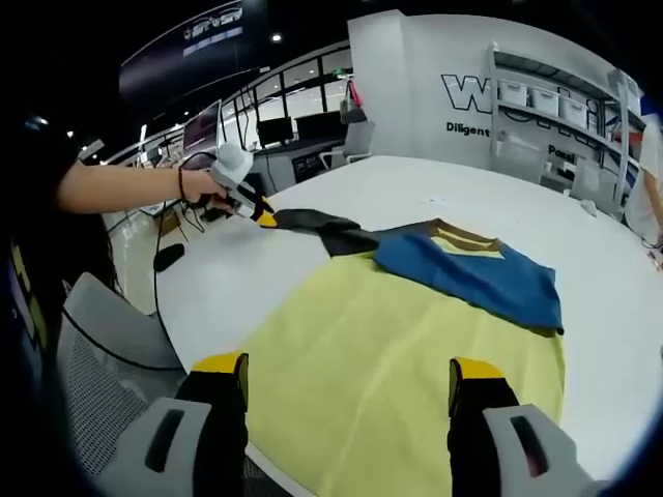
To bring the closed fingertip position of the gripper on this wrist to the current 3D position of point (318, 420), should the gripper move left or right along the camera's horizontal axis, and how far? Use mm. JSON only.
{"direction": "left", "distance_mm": 33}

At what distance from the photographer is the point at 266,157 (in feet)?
6.974

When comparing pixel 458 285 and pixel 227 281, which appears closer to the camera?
pixel 458 285

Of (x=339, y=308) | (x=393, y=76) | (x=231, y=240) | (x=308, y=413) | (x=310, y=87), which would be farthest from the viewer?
(x=310, y=87)

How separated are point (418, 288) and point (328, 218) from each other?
9.04 inches

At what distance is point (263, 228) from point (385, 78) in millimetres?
2656

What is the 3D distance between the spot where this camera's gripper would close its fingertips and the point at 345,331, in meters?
0.103

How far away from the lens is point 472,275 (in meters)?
0.261

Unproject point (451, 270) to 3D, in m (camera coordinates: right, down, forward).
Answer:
(0.149, 0.015, 0.279)

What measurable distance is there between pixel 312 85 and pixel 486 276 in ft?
13.897

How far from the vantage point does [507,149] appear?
1294mm

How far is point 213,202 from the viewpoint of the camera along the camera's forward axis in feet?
1.185

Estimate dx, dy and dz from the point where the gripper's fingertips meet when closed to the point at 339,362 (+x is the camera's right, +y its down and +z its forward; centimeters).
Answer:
(-1.6, 4.5, 6.9)

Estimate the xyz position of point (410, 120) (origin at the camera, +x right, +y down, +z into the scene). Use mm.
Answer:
(802, -1676, 2162)

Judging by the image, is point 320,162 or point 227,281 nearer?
point 227,281

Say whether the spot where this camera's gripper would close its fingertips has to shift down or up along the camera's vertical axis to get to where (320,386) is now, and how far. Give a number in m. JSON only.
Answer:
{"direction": "down", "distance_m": 0.062}

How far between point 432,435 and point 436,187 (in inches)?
24.54

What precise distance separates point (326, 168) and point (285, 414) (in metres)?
2.419

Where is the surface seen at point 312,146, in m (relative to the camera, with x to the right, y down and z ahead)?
(-0.345, -1.236, 2.145)

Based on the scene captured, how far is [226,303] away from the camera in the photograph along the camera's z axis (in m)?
0.281

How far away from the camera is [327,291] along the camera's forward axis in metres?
0.282

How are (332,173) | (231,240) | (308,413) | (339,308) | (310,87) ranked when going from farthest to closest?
(310,87) > (332,173) > (231,240) > (339,308) > (308,413)

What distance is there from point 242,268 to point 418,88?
9.016 ft

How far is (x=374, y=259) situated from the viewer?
30.4 cm

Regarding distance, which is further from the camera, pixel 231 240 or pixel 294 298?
pixel 231 240

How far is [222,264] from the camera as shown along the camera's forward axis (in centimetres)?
36.9

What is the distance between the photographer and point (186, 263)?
15.44 inches
